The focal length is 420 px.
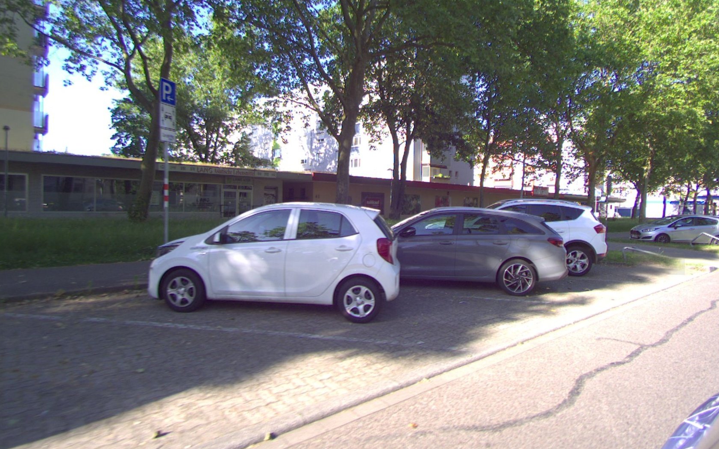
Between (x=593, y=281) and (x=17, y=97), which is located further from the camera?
(x=17, y=97)

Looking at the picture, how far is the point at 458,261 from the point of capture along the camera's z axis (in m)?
7.58

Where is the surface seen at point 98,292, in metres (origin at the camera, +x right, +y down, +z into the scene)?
(-3.98, 0.99, 6.49)

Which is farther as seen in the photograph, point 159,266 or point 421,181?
point 421,181

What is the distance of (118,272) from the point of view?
7.58 metres

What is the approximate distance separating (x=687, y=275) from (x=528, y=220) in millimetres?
5559

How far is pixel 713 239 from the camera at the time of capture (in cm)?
1942

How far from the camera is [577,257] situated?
983cm

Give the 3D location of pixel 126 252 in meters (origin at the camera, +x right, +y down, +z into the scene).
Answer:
(-5.26, 0.62, 9.58)

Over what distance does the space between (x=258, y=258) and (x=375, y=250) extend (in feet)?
5.04

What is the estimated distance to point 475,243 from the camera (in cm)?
753

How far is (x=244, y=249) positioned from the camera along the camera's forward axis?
560 centimetres

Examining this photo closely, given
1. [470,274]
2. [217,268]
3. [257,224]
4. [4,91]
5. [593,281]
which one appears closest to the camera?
[217,268]

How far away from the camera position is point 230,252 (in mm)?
5618

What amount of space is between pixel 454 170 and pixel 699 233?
33529mm

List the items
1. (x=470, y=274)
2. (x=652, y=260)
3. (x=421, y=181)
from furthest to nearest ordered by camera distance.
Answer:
(x=421, y=181) > (x=652, y=260) > (x=470, y=274)

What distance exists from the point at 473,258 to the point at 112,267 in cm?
675

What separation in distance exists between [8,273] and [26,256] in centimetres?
101

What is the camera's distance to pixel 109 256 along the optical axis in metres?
9.00

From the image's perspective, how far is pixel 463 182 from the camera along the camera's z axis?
45764mm

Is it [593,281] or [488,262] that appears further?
[593,281]

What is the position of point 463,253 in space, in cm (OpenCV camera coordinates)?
(185, 50, 756)

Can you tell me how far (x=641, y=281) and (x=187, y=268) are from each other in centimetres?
903
